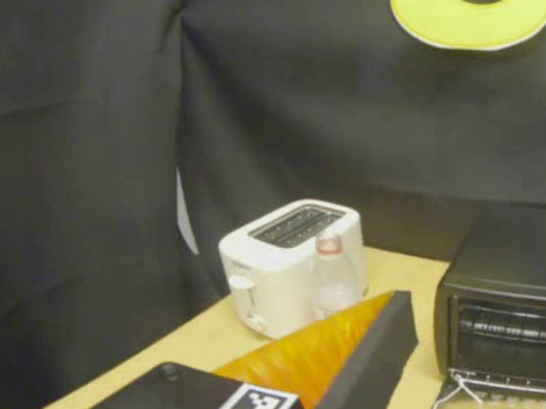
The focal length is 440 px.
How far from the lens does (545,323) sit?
464 mm

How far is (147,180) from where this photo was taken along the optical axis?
39.55 inches

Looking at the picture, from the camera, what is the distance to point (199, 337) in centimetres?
70.5

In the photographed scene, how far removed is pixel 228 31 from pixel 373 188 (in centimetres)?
51.6

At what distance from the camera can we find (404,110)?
0.751 meters

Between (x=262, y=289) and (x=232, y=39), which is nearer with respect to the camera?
(x=262, y=289)

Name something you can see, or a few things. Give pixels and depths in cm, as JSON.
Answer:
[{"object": "white toaster", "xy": [290, 262], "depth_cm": 60.7}]

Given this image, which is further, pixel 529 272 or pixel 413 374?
pixel 413 374

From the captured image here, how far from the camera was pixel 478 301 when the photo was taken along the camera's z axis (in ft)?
1.401

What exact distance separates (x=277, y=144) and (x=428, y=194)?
363mm

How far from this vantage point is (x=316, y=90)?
2.797ft

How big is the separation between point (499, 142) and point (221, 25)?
691 millimetres

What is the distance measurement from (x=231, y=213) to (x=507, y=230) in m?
0.748

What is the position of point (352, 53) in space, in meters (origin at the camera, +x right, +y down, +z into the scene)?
(0.142, -0.323, 0.772)

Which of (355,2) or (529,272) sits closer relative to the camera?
(529,272)

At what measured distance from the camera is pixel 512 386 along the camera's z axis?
43.8 centimetres

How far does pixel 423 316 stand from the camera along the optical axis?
68.5cm

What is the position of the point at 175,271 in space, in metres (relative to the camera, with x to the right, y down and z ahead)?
(-0.269, 0.199, 1.107)
